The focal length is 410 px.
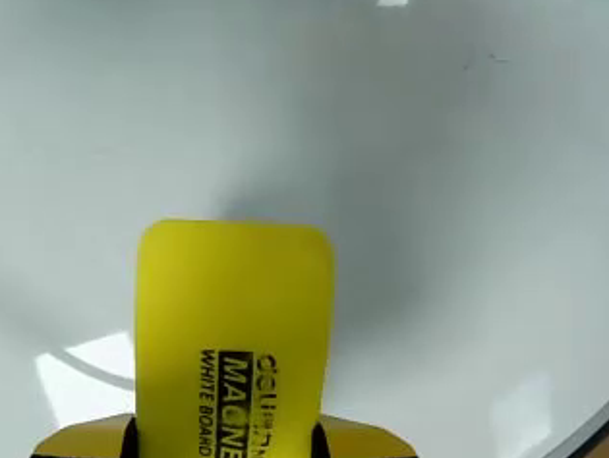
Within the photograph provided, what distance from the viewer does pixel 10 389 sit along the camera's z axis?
14.8 cm

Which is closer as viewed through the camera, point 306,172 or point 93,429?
point 93,429

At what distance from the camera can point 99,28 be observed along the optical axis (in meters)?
0.177

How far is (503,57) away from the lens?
0.231 meters

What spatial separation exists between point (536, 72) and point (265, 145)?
20.3 centimetres

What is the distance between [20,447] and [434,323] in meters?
0.221

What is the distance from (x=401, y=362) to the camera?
0.193 m

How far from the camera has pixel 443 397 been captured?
197 mm

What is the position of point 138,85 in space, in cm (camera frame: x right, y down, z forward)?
(-7.8, -7.1, 17.8)

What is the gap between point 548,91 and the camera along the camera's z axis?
0.781 ft

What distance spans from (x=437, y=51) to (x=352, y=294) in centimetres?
15.0

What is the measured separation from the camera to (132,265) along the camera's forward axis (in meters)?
0.169

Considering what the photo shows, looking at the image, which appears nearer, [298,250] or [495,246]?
[298,250]

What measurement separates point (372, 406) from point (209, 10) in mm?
220

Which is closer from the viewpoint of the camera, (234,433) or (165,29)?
(234,433)

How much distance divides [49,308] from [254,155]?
0.120 metres

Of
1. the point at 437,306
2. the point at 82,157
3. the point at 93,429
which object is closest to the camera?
the point at 93,429

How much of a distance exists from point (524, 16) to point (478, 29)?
62mm

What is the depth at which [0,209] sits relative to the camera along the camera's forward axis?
15.7cm

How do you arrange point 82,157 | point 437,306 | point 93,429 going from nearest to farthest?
1. point 93,429
2. point 82,157
3. point 437,306

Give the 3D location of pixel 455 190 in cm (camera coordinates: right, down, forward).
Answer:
(8.2, -2.1, 20.9)

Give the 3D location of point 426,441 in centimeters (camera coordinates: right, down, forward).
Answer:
(7.1, 11.2, 19.2)

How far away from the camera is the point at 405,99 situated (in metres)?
0.208
